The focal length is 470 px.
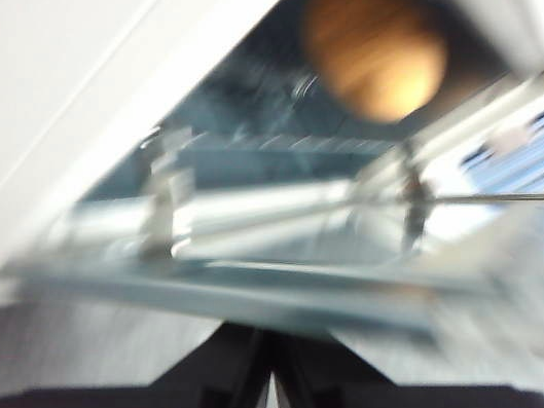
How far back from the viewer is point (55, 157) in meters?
0.115

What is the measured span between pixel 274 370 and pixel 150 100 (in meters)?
0.071

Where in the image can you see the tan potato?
[375, 38]

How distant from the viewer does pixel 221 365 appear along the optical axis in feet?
0.281

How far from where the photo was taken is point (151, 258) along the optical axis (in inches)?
6.46

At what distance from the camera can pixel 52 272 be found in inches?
6.03

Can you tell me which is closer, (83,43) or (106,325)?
(83,43)

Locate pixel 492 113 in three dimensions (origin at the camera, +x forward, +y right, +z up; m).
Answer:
(0.328, 0.154, 0.063)

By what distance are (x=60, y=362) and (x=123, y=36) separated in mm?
156

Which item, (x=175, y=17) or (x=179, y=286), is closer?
(x=175, y=17)

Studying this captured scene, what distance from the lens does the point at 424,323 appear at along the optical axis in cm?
10.2

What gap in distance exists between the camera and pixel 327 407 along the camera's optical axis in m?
0.062

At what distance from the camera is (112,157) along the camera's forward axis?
11.3cm

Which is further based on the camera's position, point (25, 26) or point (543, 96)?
point (543, 96)

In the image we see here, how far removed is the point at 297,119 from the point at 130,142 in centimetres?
29.7

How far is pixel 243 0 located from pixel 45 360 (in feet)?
0.573

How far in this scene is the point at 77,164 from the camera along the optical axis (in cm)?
11.2

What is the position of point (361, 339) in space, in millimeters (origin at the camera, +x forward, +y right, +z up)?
(100, 19, -29)
